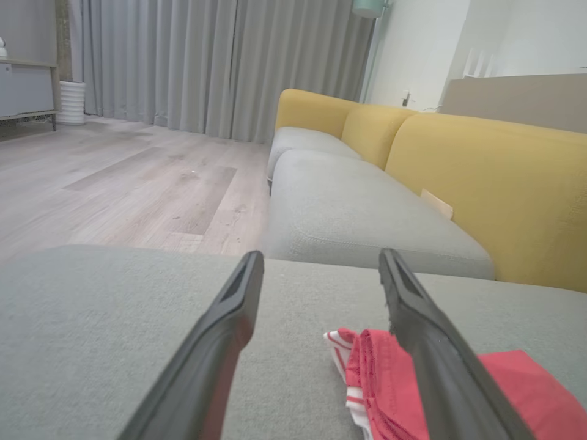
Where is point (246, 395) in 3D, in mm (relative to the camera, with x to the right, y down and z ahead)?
(-38, 141, 237)

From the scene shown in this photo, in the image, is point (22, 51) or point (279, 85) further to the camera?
point (279, 85)

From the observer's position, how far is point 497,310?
1.321 ft

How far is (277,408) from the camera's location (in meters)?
0.229

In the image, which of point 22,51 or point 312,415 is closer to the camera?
point 312,415

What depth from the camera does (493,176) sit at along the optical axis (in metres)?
0.838

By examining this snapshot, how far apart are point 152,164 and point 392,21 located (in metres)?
2.526

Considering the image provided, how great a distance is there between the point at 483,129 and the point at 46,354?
3.854 feet

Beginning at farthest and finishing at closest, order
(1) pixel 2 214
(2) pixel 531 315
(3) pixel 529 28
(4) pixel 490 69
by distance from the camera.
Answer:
(4) pixel 490 69
(3) pixel 529 28
(1) pixel 2 214
(2) pixel 531 315

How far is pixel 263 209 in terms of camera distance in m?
1.682

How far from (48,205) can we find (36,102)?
57.65 inches

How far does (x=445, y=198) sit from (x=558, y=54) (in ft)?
3.304

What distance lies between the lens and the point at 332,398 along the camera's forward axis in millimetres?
241

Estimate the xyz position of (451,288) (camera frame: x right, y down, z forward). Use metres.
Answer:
(0.252, 0.110, 0.451)

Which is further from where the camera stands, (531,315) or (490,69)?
(490,69)

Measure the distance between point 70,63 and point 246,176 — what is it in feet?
6.461

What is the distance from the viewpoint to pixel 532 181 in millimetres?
699

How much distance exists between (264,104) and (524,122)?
2915 millimetres

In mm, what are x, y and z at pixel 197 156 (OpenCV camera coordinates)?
(-785, -527, 2562)

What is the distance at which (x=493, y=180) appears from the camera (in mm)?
834

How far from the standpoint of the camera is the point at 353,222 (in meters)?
0.718

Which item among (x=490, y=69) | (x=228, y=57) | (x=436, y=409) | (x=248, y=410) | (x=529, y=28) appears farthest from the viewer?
(x=228, y=57)

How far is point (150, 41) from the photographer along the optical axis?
3.268 m
